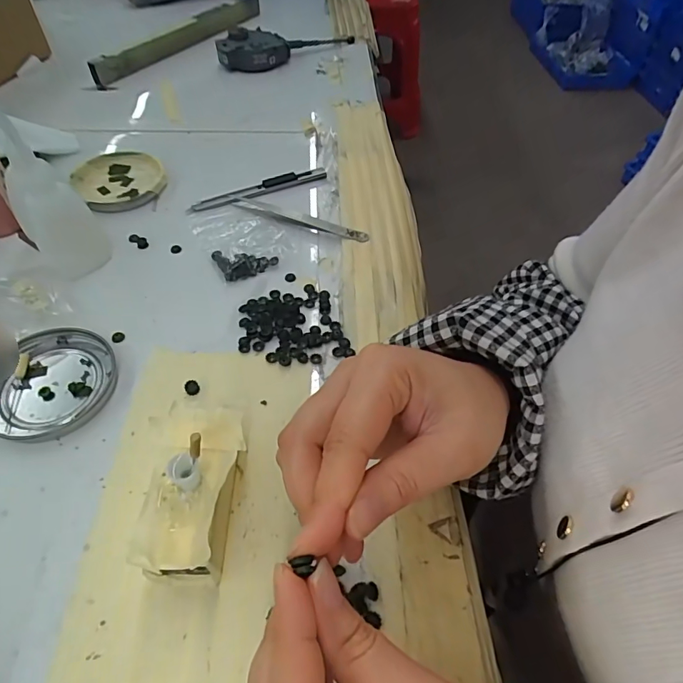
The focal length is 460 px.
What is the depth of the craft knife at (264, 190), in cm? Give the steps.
Edge pixels: (189, 207), (325, 170)
Actual span across the line of sight ~ 12.8 cm
Span in pixels = sqrt((325 - 189)**2 + (207 - 170)**2) = 141 px
Distance from the camera = focal length * actual span / span in pixels = 460 * 12.8 / 141 = 41.8 cm
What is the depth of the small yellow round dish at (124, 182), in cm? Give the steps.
Edge pixels: (75, 190), (165, 172)
Actual span across the line of sight ~ 8.3 cm
Span in pixels = sqrt((165 - 75)**2 + (190 - 172)**2) = 92 px
Distance from the camera = focal length * actual span / span in pixels = 460 * 8.3 / 92 = 41.5 cm
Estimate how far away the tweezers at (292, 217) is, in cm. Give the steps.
Edge pixels: (234, 200), (368, 240)
Actual span across the line of sight ~ 11.9 cm
Span in pixels = sqrt((368 - 234)**2 + (240 - 200)**2) = 140 px
Distance from the camera = focal length * actual span / span in pixels = 460 * 11.9 / 140 = 39.1 cm
